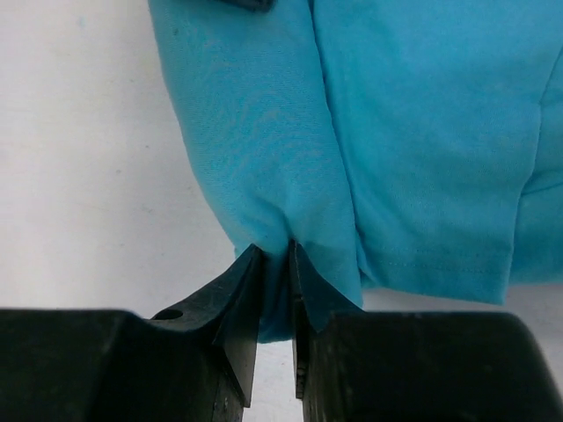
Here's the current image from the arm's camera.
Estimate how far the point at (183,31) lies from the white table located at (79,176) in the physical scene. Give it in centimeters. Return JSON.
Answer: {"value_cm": 14.0}
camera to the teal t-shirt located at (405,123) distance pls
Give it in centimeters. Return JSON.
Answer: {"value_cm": 14.0}
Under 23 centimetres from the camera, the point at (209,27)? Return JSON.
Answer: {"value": true}
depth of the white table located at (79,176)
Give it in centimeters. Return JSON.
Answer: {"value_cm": 22.7}
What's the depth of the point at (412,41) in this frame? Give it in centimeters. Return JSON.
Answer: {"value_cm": 13.5}
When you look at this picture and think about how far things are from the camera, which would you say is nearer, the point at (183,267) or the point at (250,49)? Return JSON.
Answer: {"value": "point at (250,49)"}
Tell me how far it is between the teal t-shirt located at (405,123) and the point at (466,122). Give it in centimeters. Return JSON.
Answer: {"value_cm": 2.3}
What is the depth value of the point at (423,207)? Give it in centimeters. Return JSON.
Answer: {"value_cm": 14.3}
